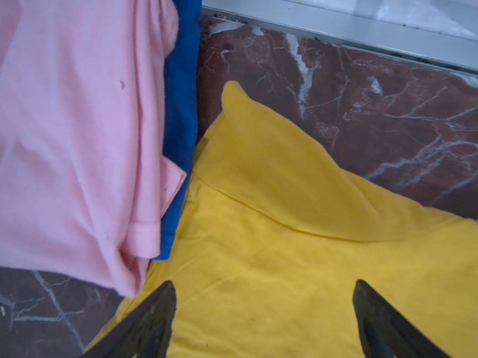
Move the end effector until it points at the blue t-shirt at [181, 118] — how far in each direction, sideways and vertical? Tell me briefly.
0.058m to the left and 0.058m up to line up with the blue t-shirt at [181, 118].
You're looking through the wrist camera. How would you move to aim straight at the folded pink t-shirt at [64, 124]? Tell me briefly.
0.123m to the left and 0.060m up, roughly.
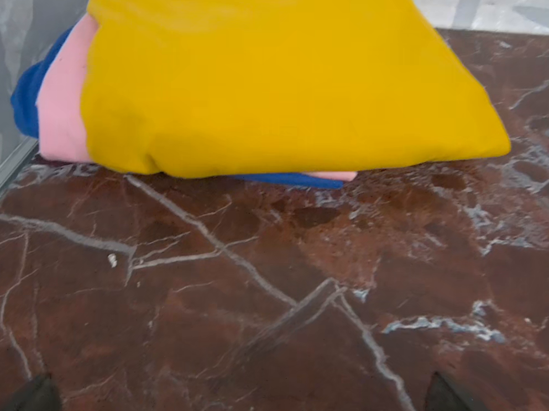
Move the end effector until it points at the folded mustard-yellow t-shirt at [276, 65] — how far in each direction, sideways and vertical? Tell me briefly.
0.023m to the right and 0.049m up to line up with the folded mustard-yellow t-shirt at [276, 65].
